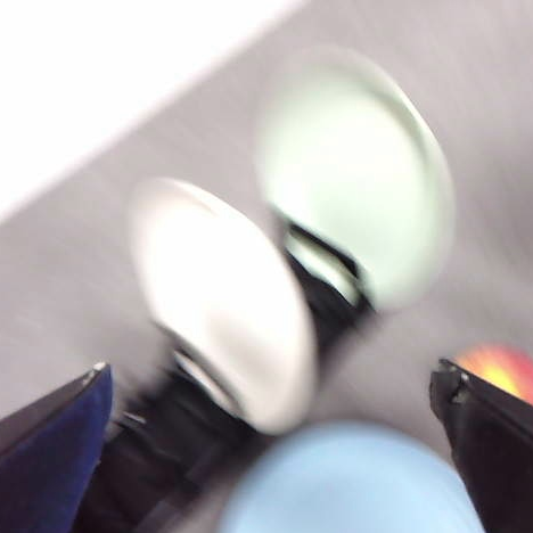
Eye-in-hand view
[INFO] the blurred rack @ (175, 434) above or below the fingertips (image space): below
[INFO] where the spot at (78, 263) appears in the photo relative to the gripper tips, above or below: above
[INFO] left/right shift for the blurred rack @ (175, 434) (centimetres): 2.0 left
